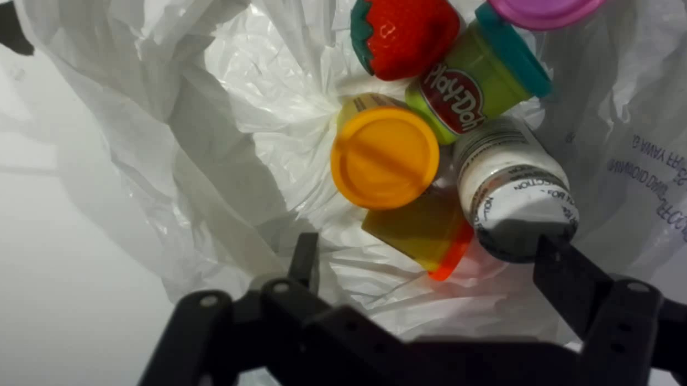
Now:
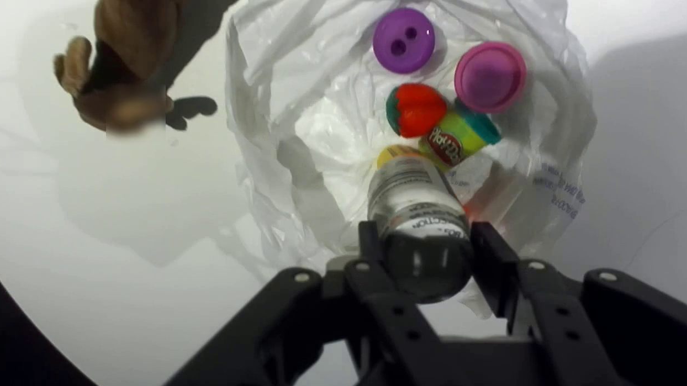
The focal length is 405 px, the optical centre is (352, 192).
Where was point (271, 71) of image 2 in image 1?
out of view
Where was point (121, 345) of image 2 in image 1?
[6, 350]
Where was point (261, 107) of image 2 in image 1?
[120, 9]
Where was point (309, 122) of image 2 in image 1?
[227, 48]
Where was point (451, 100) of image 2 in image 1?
[469, 13]
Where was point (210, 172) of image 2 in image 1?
[82, 124]
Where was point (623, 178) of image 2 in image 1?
out of view
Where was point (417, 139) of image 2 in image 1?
[403, 85]
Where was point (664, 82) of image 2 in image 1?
out of view
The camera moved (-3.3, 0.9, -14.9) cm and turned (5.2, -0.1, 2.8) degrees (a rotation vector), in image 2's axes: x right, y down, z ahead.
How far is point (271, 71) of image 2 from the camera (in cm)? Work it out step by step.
Match in image 1: out of view, so can't triangulate
Depth by eye ≈ 33.4 cm
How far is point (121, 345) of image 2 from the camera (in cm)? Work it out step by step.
Match in image 1: (6, 350)
Lens distortion: small
Without the rotation = (6, 350) rotated by (-5.2, 0.1, -2.8) degrees = (2, 411)
Shift in x = 2 - 121 = -119 px
Pixels from centre = 2 - 352 = -350 px
Depth = (focal length × move right - pixels from centre × move ahead) / shift = (405 × (-3.3) - (-350) × (-14.9)) / (-119) = (-1336.5 - 5215) / (-119) = -6551.5 / (-119) = 55.1 cm
